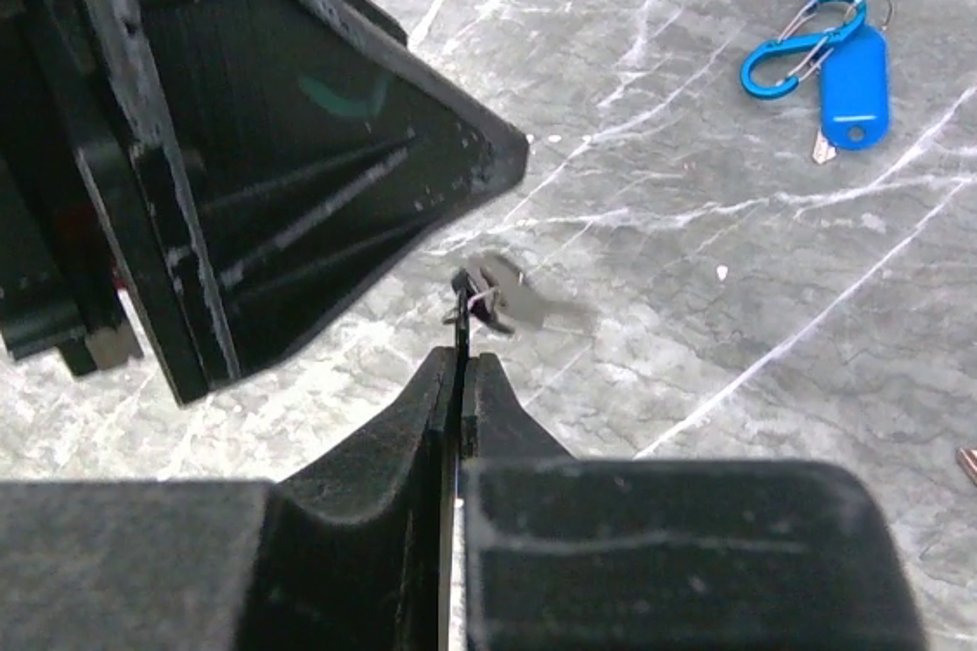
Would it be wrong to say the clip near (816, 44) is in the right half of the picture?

no

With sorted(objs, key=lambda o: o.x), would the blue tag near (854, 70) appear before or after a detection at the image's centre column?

after

